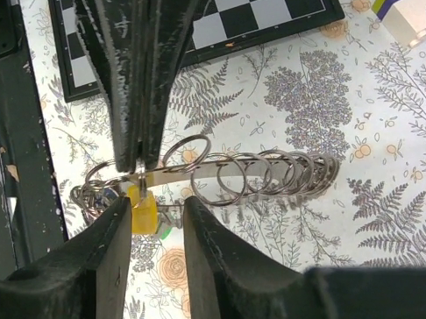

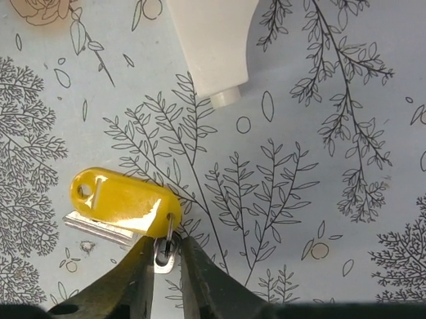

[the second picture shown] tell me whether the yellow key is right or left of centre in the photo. Left
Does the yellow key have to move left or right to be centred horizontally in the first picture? Right
